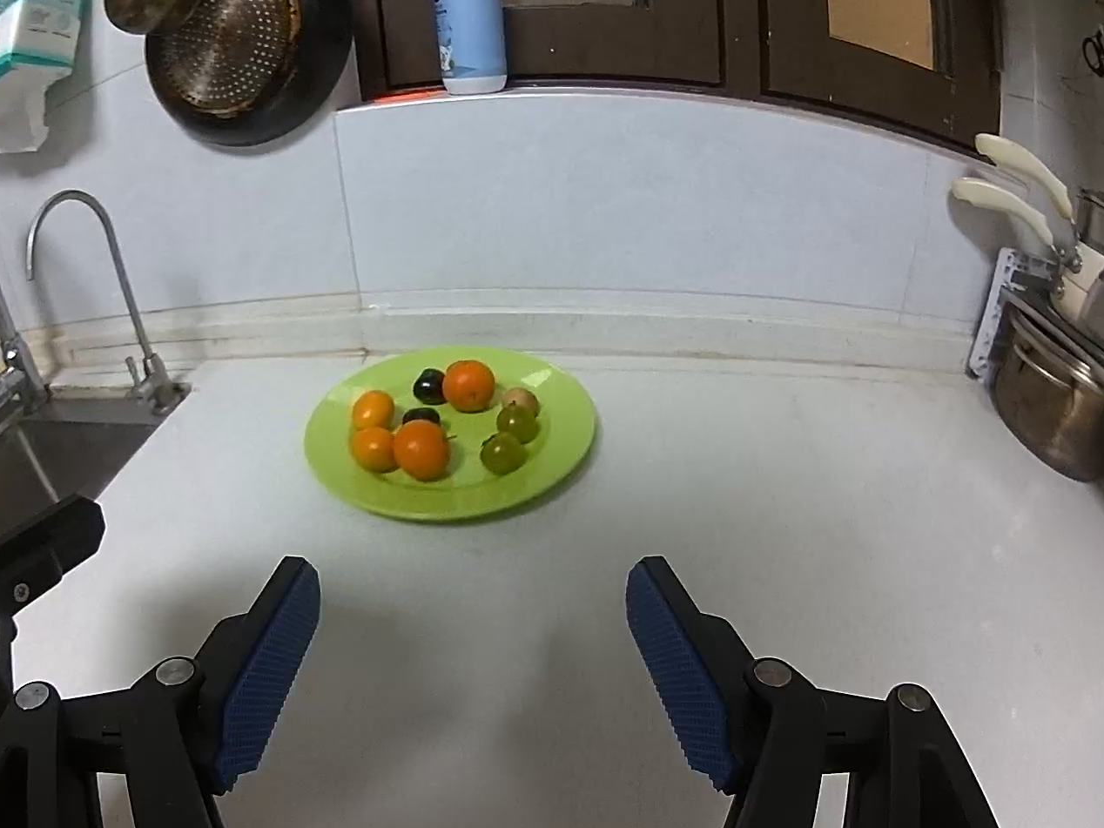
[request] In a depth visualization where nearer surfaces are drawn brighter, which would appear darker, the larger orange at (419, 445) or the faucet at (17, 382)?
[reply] The faucet
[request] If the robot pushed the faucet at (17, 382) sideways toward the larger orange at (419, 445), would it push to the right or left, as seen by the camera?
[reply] Right
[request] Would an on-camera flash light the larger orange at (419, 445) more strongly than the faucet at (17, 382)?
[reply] Yes
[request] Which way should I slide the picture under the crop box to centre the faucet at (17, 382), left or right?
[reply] Right
